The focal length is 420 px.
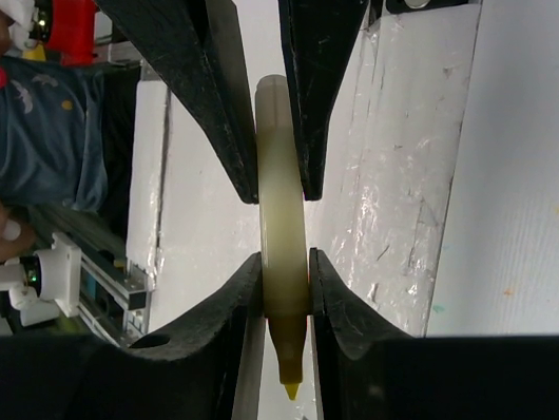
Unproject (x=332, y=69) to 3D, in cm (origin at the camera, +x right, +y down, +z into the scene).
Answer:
(1.3, -3.3, 9.7)

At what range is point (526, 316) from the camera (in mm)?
269

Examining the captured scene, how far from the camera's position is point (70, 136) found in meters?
1.045

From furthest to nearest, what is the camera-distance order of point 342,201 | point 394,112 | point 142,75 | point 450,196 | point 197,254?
point 142,75, point 197,254, point 342,201, point 394,112, point 450,196

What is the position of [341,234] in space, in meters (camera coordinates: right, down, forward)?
(0.059, 0.024, 0.396)

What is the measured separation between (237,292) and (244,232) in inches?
16.70

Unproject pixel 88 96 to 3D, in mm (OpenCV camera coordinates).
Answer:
(-482, -286, 1070)

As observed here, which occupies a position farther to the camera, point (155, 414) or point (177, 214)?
point (177, 214)

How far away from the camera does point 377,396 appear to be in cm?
3.1

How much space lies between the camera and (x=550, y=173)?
25.6cm

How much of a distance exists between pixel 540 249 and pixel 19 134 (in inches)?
42.67

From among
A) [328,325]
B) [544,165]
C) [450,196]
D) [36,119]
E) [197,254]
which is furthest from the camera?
[36,119]

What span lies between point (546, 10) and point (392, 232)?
192 millimetres

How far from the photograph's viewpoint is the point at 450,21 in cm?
30.5

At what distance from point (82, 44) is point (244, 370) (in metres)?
0.987

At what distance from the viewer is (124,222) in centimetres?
108.4

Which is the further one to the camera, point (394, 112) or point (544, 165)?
point (394, 112)

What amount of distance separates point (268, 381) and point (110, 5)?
471 mm

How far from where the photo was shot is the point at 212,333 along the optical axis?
0.077 meters

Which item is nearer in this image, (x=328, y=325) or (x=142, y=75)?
(x=328, y=325)

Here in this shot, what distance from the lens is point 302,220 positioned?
5.23 inches

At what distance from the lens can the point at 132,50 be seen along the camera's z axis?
2.364 ft

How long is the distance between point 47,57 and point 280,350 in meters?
1.279
